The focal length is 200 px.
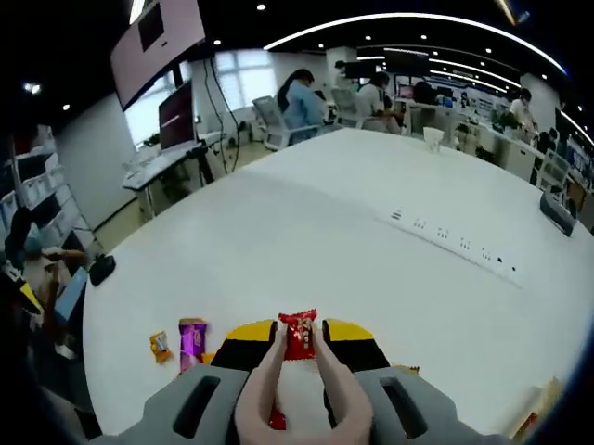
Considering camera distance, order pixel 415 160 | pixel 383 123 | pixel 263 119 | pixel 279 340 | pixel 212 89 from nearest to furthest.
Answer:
pixel 279 340
pixel 415 160
pixel 263 119
pixel 383 123
pixel 212 89

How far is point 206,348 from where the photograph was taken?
0.551ft

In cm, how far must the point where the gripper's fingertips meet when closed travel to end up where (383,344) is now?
9.0

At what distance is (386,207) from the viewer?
1.035ft

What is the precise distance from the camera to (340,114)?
2.023 metres

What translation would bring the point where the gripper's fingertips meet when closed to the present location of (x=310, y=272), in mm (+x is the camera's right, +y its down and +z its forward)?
(1, -4, 109)

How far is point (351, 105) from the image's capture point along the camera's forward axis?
1.779 metres

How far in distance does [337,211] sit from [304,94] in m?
1.491

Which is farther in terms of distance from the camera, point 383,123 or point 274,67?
point 274,67

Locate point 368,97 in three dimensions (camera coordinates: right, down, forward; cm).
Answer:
(69.7, -133.9, 158.0)

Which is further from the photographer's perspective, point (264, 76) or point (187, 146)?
point (264, 76)

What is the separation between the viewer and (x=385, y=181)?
389mm

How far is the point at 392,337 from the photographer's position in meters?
0.154

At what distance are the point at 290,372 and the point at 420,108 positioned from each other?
176.0 cm

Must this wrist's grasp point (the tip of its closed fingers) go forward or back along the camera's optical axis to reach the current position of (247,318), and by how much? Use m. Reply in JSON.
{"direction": "forward", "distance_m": 0.069}

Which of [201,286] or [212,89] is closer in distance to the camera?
[201,286]

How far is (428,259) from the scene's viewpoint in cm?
21.7

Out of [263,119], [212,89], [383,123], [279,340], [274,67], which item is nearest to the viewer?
[279,340]

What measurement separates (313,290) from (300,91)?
5.432ft

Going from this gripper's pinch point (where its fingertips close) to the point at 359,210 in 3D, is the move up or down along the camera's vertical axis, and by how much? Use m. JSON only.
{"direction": "up", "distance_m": 0.087}

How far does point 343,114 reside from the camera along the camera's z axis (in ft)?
6.455

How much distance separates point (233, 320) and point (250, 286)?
0.165 ft

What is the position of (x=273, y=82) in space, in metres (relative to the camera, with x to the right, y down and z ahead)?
(-0.706, -3.888, 4.118)

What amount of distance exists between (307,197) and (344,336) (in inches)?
12.33

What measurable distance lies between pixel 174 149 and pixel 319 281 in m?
0.750

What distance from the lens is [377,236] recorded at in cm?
26.6

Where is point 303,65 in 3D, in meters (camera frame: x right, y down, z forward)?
(0.113, -4.772, 4.232)
